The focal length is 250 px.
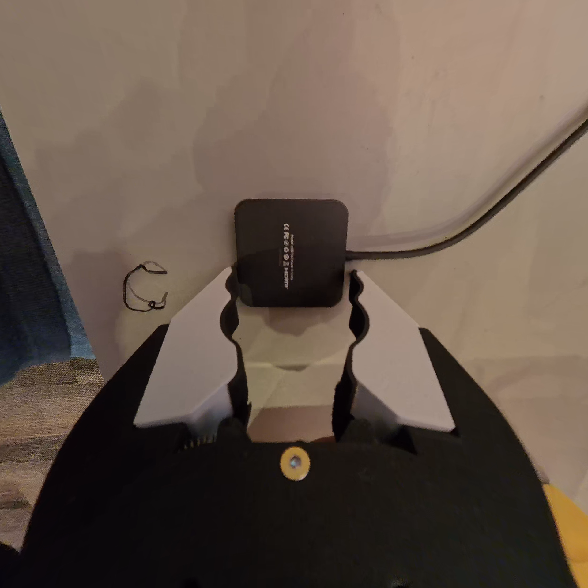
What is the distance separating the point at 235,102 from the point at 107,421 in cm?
14.6

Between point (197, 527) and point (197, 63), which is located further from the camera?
point (197, 63)

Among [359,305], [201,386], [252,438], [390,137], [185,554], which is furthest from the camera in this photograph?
[252,438]

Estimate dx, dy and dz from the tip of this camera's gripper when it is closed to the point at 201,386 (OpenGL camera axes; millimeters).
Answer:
(-26, -41, 84)

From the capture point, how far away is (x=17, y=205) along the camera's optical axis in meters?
0.165

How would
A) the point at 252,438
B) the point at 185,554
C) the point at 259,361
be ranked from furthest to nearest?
the point at 252,438, the point at 259,361, the point at 185,554

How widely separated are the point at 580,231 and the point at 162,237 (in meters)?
0.248

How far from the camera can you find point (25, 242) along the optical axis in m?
0.172

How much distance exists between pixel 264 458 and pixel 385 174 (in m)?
0.144

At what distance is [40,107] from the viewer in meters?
0.126

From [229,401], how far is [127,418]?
25 millimetres

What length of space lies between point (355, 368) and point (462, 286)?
0.407 ft

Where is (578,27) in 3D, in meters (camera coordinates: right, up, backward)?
(0.134, 0.126, -0.117)

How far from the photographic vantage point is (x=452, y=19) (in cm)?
11.6

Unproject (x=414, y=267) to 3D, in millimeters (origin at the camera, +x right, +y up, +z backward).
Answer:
(75, 16, -153)

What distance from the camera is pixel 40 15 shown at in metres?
0.115

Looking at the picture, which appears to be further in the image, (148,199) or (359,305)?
(148,199)

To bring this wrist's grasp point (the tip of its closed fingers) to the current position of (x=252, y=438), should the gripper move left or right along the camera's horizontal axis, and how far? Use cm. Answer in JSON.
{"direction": "left", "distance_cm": 3.3}

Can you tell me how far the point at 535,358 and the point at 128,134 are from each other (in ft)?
0.955

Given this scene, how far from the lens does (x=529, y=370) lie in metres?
0.176

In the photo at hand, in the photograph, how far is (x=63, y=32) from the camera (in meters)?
0.117

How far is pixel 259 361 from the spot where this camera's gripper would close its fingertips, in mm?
70

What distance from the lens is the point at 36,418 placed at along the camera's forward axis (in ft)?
3.528

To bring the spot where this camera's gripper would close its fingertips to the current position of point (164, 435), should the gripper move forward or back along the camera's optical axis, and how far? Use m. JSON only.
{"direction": "back", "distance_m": 0.095}

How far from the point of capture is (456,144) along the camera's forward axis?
132mm

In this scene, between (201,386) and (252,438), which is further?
(252,438)

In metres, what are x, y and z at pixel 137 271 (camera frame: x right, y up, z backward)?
(-0.097, 0.014, -0.153)
